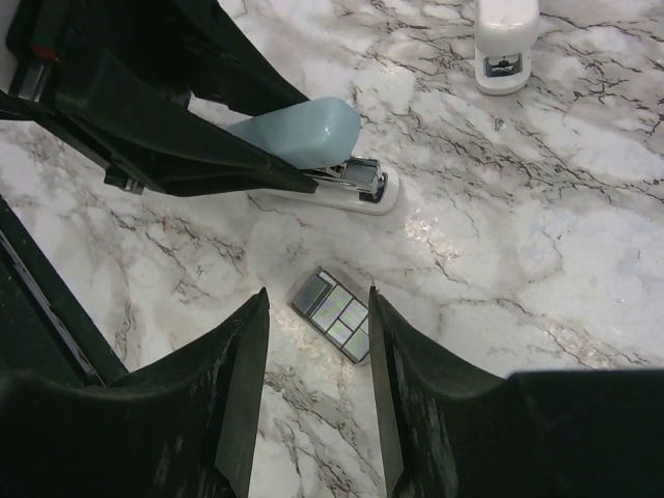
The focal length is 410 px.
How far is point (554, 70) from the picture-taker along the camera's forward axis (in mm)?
228

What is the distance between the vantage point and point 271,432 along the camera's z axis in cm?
24.0

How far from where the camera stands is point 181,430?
0.065m

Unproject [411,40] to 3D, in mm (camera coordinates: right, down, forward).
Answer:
(49, -135, 259)

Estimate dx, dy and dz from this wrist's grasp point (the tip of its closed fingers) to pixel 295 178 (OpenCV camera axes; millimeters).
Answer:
(-14, -55, 53)

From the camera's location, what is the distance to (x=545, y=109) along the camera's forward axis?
0.739ft

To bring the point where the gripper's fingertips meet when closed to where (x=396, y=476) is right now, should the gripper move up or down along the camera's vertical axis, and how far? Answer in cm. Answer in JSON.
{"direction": "down", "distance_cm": 2.8}

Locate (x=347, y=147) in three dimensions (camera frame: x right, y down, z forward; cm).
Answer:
(0.5, -4.6, 18.0)

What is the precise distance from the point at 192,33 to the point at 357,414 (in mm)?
203

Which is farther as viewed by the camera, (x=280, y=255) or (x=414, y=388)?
(x=280, y=255)

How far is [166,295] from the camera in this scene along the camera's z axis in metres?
0.282

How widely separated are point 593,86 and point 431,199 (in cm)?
10.6

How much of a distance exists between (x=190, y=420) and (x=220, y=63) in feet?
0.527

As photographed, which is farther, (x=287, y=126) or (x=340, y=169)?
(x=340, y=169)

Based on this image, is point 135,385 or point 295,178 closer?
point 135,385

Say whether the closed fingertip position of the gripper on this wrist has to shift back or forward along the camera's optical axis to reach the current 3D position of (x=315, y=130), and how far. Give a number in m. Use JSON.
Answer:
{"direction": "forward", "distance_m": 0.028}

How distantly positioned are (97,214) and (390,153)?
0.233 metres

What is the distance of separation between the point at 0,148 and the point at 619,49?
1.593 feet

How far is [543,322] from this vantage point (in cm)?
20.6

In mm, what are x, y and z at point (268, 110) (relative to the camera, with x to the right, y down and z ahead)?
(-35, -73, 211)

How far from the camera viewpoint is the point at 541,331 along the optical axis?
20.6 cm

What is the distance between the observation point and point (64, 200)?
33.1 centimetres

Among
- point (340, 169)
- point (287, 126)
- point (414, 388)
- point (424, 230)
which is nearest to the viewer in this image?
point (414, 388)

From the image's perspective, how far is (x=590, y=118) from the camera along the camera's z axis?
21.7cm

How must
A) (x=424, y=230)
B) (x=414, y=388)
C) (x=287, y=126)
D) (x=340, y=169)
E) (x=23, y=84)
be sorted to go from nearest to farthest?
(x=414, y=388) → (x=23, y=84) → (x=287, y=126) → (x=340, y=169) → (x=424, y=230)

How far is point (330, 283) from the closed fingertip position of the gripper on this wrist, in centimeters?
9.0

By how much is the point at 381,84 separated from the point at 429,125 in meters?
0.044
